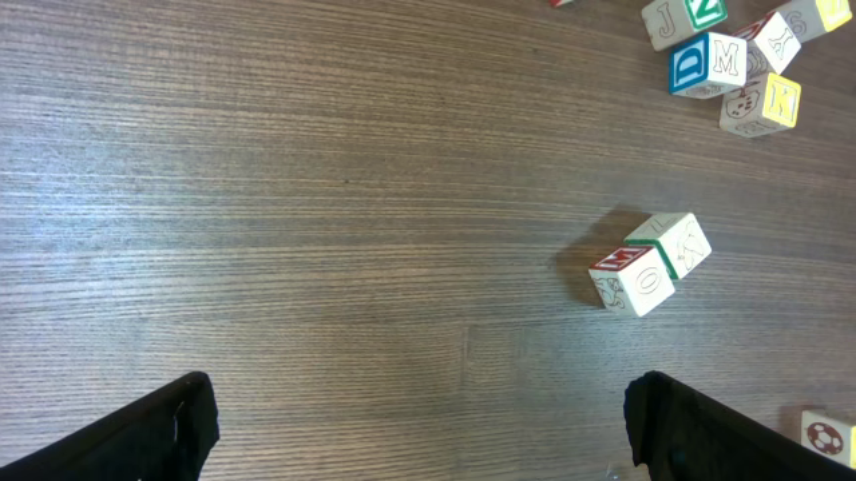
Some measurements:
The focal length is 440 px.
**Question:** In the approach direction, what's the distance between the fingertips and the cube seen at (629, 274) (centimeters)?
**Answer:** 13.9 cm.

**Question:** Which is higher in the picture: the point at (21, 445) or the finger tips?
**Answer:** The finger tips.

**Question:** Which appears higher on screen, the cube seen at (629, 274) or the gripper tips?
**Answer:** The cube seen at (629, 274).

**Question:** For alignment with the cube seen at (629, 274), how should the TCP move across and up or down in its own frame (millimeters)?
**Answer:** 113 mm to the right, then 51 mm down.

